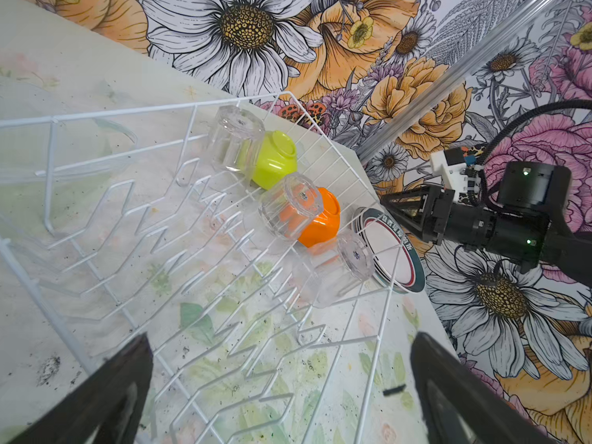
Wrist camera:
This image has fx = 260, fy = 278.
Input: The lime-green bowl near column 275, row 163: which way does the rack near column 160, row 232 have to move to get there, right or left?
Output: right
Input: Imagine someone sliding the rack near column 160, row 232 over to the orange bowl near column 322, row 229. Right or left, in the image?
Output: right
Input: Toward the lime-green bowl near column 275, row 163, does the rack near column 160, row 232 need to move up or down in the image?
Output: up
